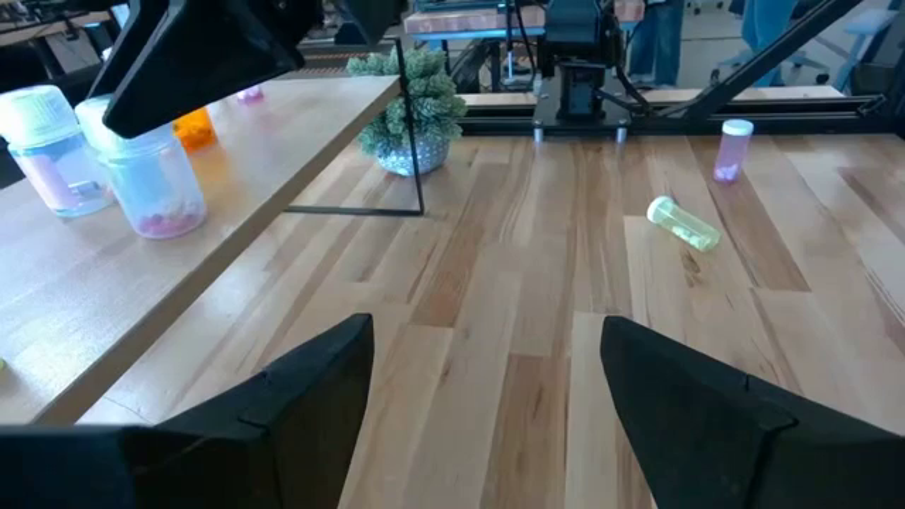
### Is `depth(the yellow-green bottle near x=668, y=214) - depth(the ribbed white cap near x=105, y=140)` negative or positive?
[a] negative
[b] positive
b

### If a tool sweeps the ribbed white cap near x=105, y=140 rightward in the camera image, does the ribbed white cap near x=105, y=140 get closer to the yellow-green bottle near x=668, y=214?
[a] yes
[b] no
a

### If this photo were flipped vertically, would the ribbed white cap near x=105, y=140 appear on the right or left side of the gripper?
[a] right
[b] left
b

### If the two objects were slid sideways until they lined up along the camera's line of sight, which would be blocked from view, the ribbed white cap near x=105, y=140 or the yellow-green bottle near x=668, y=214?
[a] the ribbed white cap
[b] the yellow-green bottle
b

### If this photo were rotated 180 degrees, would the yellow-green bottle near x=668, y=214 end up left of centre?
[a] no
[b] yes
b

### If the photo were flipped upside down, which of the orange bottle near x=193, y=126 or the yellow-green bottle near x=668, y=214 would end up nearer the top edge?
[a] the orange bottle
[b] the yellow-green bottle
b

